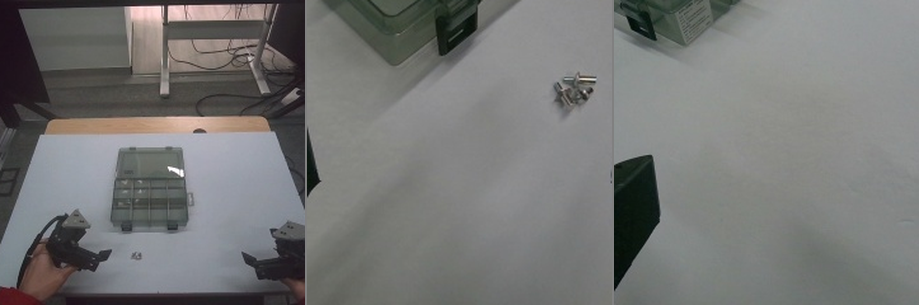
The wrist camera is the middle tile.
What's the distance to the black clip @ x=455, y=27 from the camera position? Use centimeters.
It's about 15.7cm away.

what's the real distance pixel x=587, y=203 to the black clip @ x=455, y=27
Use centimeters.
That's roughly 11.3cm.

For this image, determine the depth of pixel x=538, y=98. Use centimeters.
Estimated at 17.1cm.

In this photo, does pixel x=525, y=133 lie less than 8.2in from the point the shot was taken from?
yes

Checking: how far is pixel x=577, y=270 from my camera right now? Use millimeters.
About 147mm from the camera.

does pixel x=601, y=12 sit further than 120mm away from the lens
yes

